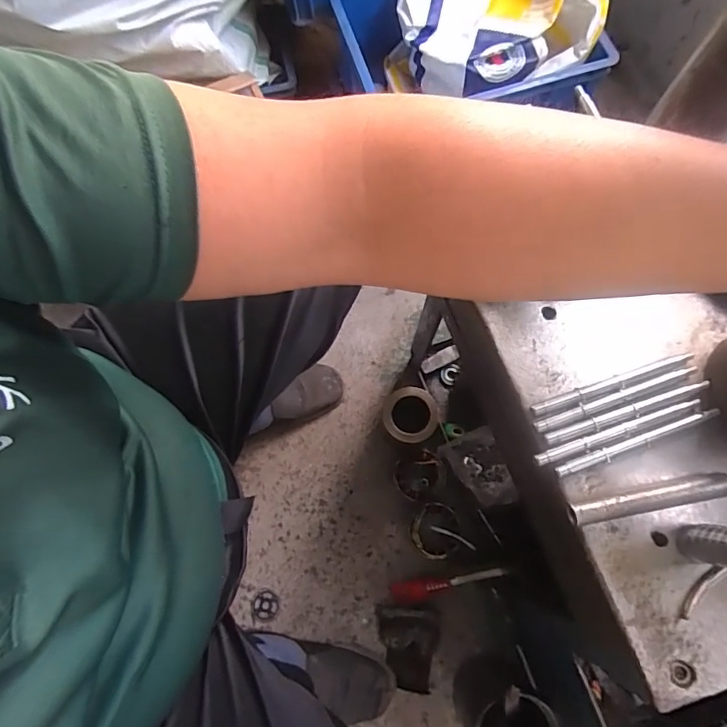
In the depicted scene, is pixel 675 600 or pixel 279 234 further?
pixel 675 600

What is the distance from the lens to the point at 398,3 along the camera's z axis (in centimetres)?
82.2

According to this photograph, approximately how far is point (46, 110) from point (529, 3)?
0.875 meters

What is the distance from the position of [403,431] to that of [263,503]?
29.2 centimetres

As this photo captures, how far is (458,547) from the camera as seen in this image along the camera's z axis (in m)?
0.807

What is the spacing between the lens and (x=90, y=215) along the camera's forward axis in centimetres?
20.7

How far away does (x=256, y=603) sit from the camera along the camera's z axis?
2.683ft

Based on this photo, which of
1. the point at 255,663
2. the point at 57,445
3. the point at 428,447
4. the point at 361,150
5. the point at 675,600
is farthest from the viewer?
the point at 428,447

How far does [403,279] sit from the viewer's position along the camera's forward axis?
0.869 ft

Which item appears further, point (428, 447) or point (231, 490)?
point (428, 447)

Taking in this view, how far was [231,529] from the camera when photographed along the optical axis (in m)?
0.467

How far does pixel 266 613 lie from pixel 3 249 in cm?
76.5

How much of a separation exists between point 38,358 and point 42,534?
0.310 feet

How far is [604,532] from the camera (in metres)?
0.431

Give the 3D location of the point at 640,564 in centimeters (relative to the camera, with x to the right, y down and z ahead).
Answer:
(23.9, 17.4, 42.2)

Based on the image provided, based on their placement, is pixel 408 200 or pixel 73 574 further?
pixel 73 574

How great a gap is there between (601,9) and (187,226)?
812mm

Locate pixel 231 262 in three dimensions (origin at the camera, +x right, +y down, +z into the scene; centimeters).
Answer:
(-6.3, -4.8, 23.5)

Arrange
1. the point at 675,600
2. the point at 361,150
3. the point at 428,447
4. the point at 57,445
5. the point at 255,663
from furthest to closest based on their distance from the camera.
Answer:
the point at 428,447 → the point at 255,663 → the point at 675,600 → the point at 57,445 → the point at 361,150

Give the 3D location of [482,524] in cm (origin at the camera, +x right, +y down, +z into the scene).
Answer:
(19.8, 26.6, 81.0)

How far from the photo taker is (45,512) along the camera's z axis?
26.4 cm

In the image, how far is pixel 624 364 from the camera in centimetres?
46.5

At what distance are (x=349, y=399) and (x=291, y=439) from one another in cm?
12.9
